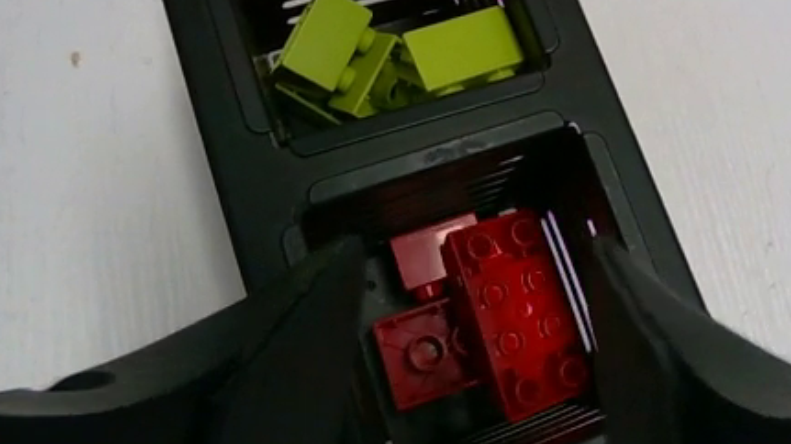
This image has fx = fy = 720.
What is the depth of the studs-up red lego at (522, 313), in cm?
24.5
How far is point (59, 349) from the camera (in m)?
0.277
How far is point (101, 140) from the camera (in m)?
0.300
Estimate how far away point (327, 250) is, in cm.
13.5
